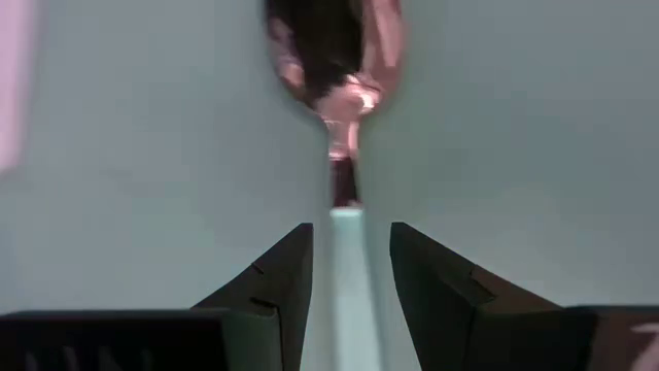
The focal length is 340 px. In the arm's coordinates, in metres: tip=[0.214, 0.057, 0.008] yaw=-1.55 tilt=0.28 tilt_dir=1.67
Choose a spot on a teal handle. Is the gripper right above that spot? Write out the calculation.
Teal handle: at (350, 269)
Going straight down, the gripper lands at: (365, 228)
Offset right in the picture ~ -0.004 m
Offset up in the picture ~ -0.017 m
Picture right, in the arm's axes = (cos(yaw), sin(yaw)) = (cos(-1.55), sin(-1.55)) = (0.021, -1.000)
Picture up, in the arm's axes = (-sin(yaw), cos(yaw)) = (1.000, 0.021)
Move = offset right * picture right + offset up * picture up = -0.004 * (0.021, -1.000) + (-0.017) * (1.000, 0.021) = (-0.017, 0.004) m
Target = tip + move = (0.214, 0.057) + (-0.017, 0.004) = (0.197, 0.061) m
Length of the move = sqrt((-0.017)**2 + 0.004**2) = 0.017 m
Lined up (within 0.02 m)? 0.017 < 0.02, so yes
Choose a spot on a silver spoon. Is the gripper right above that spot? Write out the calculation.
Silver spoon: at (335, 52)
Going straight down, the gripper lands at: (365, 228)
Offset right in the picture ~ -0.011 m
Offset up in the picture ~ 0.058 m
Picture right, in the arm's axes = (cos(yaw), sin(yaw)) = (cos(-1.55), sin(-1.55)) = (0.021, -1.000)
Picture up, in the arm's axes = (-sin(yaw), cos(yaw)) = (1.000, 0.021)
Move = offset right * picture right + offset up * picture up = -0.011 * (0.021, -1.000) + 0.058 * (1.000, 0.021) = (0.058, 0.012) m
Target = tip + move = (0.214, 0.057) + (0.058, 0.012) = (0.272, 0.069) m
Length of the move = sqrt(0.058**2 + 0.012**2) = 0.059 m
Lined up (within 0.02 m)? 0.059 >= 0.02, so no
